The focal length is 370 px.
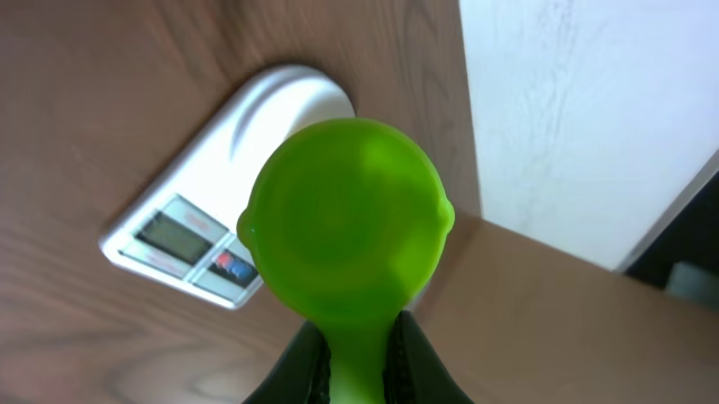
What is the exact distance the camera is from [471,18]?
517mm

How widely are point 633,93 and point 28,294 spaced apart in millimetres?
650

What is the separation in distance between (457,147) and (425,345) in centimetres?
67.2

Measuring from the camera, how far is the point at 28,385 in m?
0.248

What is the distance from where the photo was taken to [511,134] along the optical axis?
685mm

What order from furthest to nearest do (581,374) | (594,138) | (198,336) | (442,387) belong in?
(581,374) > (594,138) > (198,336) > (442,387)

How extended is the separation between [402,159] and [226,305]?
322 millimetres

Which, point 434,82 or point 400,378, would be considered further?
point 434,82

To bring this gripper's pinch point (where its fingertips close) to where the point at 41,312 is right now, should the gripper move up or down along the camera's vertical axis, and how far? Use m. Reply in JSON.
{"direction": "down", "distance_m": 0.038}

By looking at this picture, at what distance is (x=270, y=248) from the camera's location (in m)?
0.079

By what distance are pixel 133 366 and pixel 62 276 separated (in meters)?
0.117

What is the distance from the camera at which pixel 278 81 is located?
281 mm

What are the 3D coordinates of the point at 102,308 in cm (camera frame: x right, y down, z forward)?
(-19.2, 7.8, 26.7)

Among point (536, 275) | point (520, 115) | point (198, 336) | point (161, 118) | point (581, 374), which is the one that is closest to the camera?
point (161, 118)

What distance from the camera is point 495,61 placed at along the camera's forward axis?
557mm

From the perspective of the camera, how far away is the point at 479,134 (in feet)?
2.437

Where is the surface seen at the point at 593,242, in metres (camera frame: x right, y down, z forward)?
(0.545, 0.096, 0.851)

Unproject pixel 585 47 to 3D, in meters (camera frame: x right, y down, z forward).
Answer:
(0.283, -0.196, 0.457)

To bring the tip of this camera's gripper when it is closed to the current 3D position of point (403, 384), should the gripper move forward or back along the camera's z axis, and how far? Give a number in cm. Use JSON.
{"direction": "back", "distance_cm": 2.5}

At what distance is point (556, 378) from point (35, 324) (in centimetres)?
92.0

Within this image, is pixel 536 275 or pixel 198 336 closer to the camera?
pixel 198 336

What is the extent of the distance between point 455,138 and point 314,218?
644mm

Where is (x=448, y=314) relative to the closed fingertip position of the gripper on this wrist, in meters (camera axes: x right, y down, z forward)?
(0.224, 0.256, 0.842)

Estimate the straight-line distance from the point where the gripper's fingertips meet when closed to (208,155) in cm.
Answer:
21.1

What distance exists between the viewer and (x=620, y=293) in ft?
2.872

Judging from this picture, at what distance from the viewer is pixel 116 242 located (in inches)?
9.50

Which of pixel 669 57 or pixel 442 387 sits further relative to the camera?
pixel 669 57
